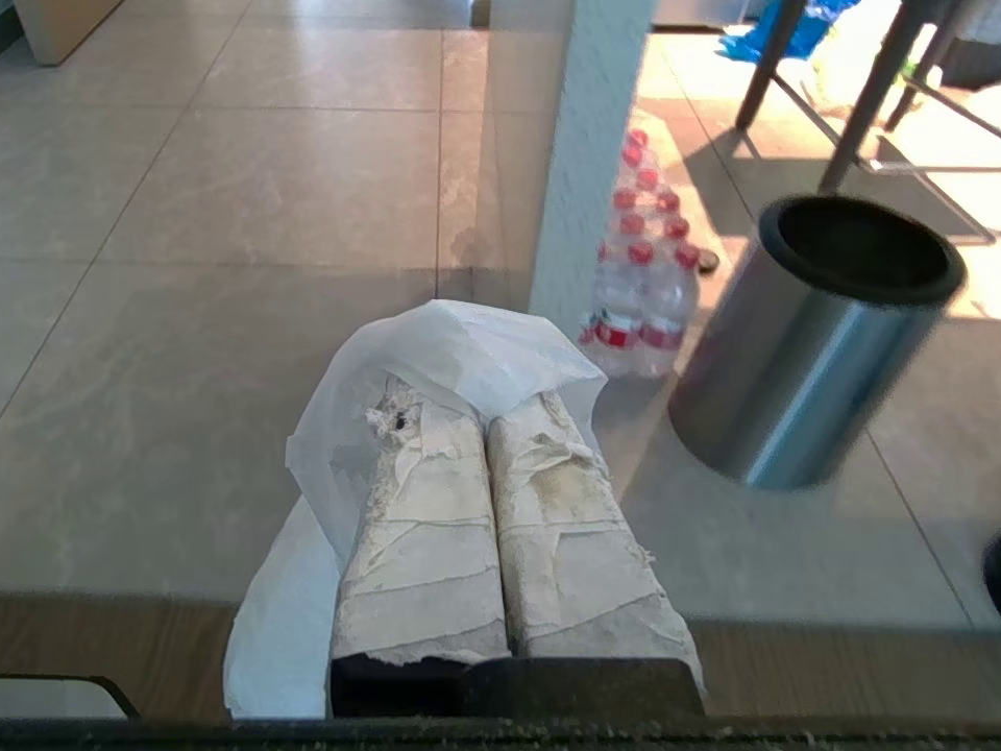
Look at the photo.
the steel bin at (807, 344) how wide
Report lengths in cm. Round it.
21cm
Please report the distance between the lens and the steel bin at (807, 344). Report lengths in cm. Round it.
75cm
